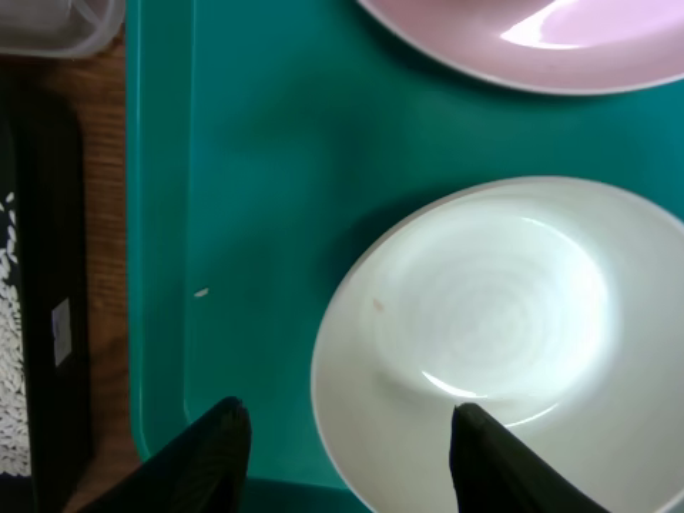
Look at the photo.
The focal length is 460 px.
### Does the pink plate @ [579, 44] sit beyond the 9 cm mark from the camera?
yes

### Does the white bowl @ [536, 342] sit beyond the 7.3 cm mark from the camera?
yes

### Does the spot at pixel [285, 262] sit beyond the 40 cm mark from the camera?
no

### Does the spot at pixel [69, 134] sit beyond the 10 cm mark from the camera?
yes

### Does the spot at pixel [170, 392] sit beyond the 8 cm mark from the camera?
yes

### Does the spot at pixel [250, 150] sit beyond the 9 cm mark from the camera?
yes

